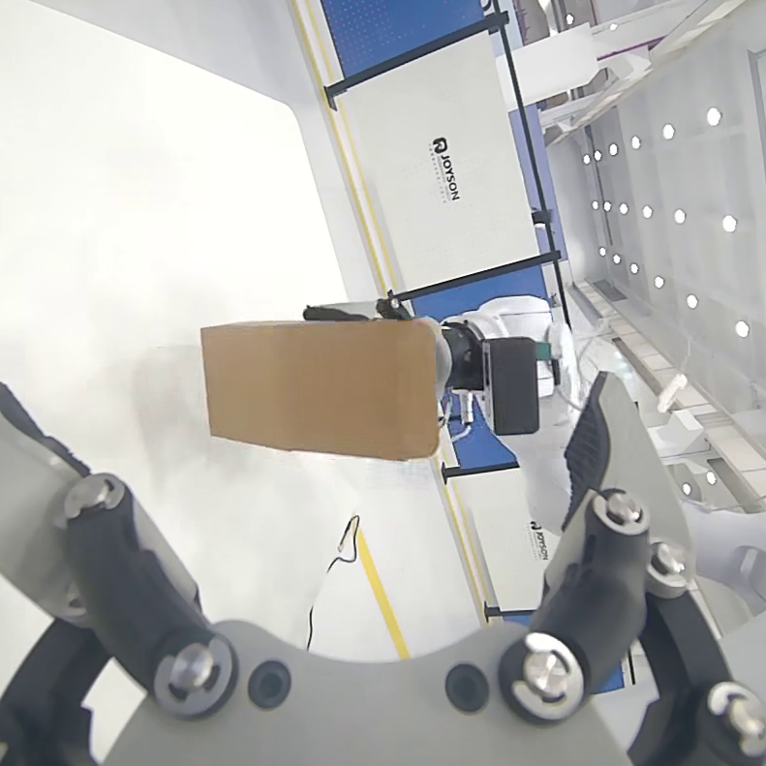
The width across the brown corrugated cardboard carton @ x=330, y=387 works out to 84mm.
